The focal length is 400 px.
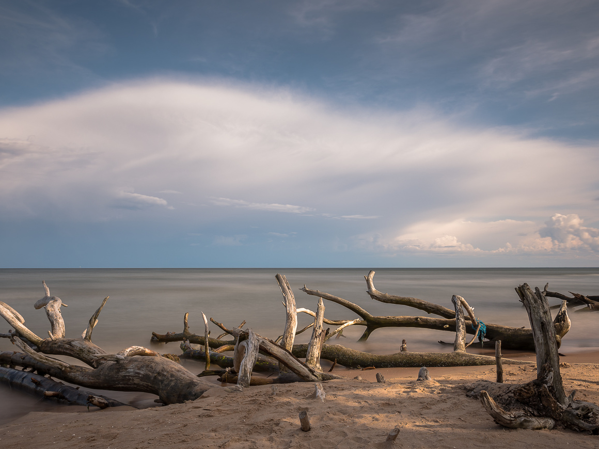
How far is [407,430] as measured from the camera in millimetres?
4731

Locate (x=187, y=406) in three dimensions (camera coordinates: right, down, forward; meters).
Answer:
(-1.71, 2.80, 6.05)

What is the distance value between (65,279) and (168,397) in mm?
83318

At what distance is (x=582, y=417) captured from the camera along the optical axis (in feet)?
15.5

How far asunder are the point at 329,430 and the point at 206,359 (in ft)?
17.4

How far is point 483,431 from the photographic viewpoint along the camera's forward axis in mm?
4624

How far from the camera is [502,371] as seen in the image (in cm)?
711

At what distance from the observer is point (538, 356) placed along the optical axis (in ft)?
16.7

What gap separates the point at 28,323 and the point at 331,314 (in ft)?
50.7

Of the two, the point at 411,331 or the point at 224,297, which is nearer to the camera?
the point at 411,331

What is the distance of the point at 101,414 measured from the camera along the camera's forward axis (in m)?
6.38

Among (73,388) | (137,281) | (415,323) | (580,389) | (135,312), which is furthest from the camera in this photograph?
(137,281)

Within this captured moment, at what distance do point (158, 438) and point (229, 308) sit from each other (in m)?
20.9

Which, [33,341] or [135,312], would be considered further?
[135,312]

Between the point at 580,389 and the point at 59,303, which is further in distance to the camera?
the point at 59,303

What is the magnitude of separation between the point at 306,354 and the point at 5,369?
6.91 metres

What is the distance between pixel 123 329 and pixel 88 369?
979cm

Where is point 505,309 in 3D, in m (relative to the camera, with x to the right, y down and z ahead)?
(12.30, 5.17, 23.90)

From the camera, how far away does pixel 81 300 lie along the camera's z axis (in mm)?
31995

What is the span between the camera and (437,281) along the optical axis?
72.2 metres

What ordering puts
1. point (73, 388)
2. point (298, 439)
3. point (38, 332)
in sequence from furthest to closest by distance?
1. point (38, 332)
2. point (73, 388)
3. point (298, 439)

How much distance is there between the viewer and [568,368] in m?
8.20

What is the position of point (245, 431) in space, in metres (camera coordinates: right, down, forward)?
(-0.66, 2.55, 4.84)
